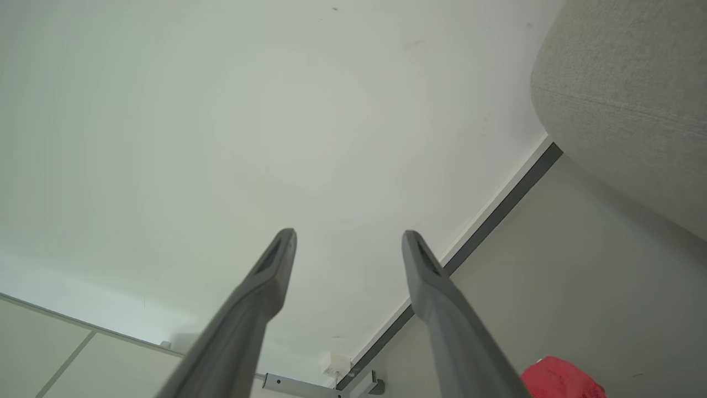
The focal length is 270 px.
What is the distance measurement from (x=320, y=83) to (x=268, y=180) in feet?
0.84

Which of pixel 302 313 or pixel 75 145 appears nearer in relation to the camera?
pixel 75 145

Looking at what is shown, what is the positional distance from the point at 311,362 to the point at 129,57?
1.12 meters

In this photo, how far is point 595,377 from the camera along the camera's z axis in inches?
16.26

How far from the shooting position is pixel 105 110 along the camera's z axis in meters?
0.57

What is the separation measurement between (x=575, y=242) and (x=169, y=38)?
2.915 ft

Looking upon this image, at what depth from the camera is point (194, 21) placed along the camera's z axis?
49.0 centimetres

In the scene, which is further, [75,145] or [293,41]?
[75,145]

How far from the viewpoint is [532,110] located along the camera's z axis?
0.58 metres

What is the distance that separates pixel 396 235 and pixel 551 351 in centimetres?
41.8

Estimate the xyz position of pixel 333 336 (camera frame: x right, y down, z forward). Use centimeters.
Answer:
(-7.2, 43.6, 100.9)

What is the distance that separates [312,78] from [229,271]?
0.60 metres

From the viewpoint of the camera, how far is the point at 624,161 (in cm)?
23.8

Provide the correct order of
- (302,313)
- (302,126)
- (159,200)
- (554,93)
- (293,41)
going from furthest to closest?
1. (302,313)
2. (159,200)
3. (302,126)
4. (293,41)
5. (554,93)

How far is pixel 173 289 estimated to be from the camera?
2.864 ft

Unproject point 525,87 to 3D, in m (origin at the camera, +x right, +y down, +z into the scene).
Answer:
(0.362, -0.277, 0.554)

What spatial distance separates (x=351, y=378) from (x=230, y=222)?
2.667ft

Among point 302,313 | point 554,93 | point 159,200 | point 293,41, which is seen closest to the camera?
point 554,93

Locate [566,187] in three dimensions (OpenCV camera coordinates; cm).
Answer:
(47.7, -7.4, 59.1)

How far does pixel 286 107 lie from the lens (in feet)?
1.89

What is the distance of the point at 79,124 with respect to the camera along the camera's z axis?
1.921 feet

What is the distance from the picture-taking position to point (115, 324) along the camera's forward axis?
922 mm

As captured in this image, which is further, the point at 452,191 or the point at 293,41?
the point at 452,191
